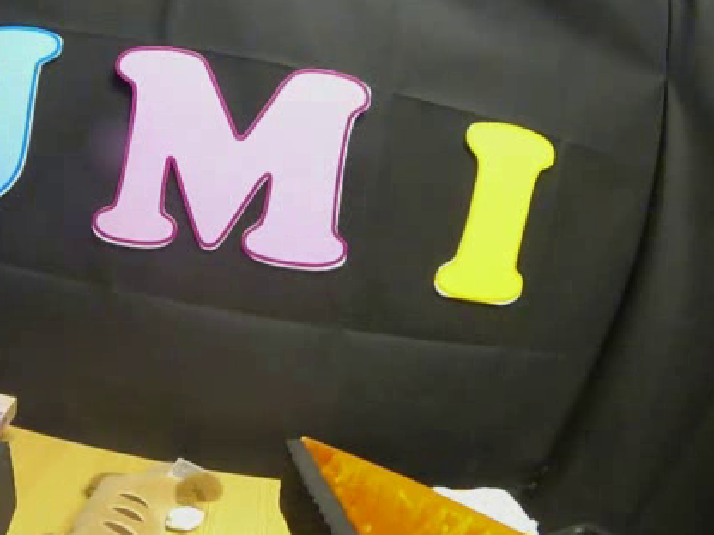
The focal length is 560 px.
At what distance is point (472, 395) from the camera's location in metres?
0.932

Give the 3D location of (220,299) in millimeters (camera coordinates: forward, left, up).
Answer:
(792, 193, -53)

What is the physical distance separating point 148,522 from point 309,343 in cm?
40.1

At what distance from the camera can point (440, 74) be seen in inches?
31.37

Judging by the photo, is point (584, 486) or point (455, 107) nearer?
point (455, 107)

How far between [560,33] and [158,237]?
74.9 cm

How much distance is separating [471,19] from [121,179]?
60.1 centimetres

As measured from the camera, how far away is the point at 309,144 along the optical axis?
2.533 feet

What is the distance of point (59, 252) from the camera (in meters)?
0.725

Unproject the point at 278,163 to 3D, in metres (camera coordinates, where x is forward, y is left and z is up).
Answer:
(0.768, 0.105, 0.165)

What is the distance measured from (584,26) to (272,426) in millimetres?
909

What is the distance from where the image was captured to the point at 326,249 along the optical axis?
81.2cm

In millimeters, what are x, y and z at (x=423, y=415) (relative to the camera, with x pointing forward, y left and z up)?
(917, -123, -279)

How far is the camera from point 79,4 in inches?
25.58

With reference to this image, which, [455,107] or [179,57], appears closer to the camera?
[179,57]

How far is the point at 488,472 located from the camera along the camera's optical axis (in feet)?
3.237

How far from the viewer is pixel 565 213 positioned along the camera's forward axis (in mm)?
898

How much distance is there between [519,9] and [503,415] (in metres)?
0.765

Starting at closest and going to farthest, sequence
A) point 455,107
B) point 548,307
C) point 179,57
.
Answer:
point 179,57
point 455,107
point 548,307

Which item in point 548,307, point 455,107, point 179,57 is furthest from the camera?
point 548,307

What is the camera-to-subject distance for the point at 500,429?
96.7cm

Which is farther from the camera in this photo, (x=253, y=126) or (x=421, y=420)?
(x=421, y=420)

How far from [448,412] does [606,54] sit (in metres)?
0.737
